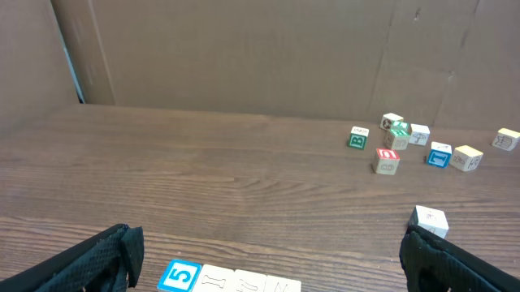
**Question:** I need the distance between the fingertips and the green-lettered cube near (358, 139). Reply in plain English.
**Answer:** Straight-line range from the fingertips to the green-lettered cube near (358, 139): 0.44 metres.

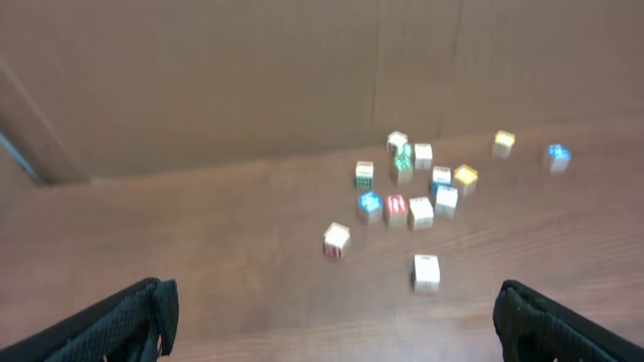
**Question:** I need the distance between the fingertips and the red-faced cube near (396, 210). Reply in plain English.
**Answer:** Straight-line range from the fingertips to the red-faced cube near (396, 210): 0.44 metres.

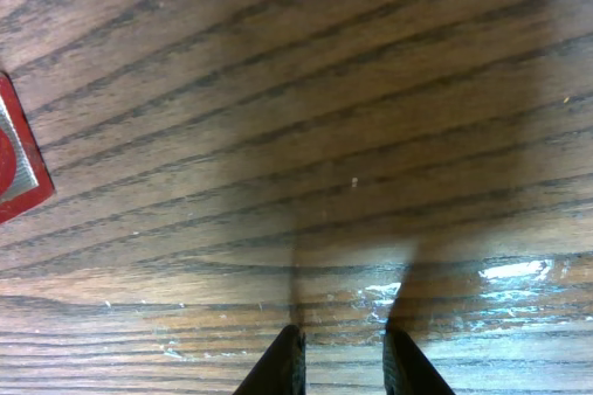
**Question:** I need the distance between the fingertips and the red-faced cube. Reply in plain English.
**Answer:** Straight-line range from the fingertips to the red-faced cube: 0.09 metres.

